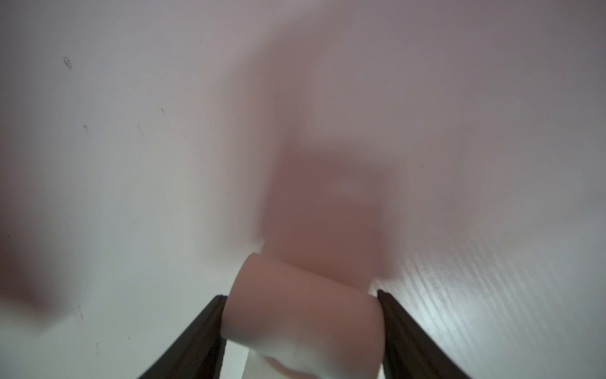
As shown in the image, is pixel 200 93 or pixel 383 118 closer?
pixel 383 118

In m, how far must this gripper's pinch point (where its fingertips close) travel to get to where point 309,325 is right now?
0.023

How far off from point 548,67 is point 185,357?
0.532 feet

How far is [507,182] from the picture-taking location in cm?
9.0

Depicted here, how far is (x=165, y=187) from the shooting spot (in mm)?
130

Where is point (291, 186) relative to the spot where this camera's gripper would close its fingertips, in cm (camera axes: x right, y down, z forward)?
(-0.5, -5.1, 1.8)

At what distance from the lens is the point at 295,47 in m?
0.107

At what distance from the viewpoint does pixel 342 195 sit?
108 mm

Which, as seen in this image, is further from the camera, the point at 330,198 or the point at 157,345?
the point at 157,345

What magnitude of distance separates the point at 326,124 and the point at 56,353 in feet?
0.852

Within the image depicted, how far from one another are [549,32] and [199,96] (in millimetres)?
161

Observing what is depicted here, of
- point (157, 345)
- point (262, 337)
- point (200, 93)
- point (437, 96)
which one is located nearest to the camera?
point (262, 337)

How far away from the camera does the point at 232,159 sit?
11.9cm

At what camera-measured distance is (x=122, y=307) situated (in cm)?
14.6

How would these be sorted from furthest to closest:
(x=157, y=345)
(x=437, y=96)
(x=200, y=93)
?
(x=157, y=345)
(x=200, y=93)
(x=437, y=96)

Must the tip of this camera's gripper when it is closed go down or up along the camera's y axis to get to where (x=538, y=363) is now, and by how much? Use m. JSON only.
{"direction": "down", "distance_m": 0.021}

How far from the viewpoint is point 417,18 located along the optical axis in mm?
94

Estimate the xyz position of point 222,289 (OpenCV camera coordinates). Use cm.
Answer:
(-4.6, 5.7, 12.7)

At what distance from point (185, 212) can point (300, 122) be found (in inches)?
3.33

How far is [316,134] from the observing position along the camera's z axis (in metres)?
0.108

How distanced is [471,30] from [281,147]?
0.096 metres

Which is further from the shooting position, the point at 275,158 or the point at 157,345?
the point at 157,345

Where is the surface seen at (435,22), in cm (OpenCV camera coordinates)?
(6.0, -6.7, 9.3)

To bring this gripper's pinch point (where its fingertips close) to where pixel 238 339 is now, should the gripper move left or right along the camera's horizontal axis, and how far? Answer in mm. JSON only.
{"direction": "left", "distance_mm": 22}

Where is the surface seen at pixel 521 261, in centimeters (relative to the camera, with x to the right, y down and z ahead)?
(9.6, 3.0, 9.1)

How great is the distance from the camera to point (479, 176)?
0.093 meters

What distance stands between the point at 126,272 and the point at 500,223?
214 millimetres
